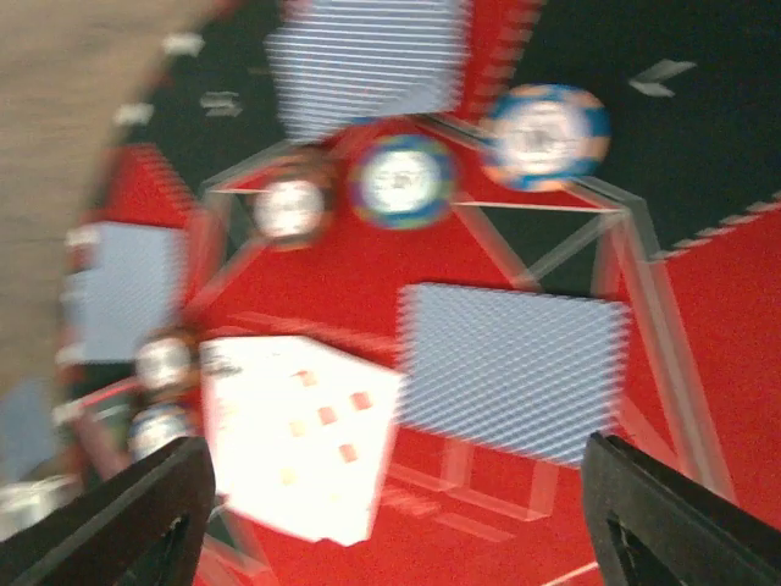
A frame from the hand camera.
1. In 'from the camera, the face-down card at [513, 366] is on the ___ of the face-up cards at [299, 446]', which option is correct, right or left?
right
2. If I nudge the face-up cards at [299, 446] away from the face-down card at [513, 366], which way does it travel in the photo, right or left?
left
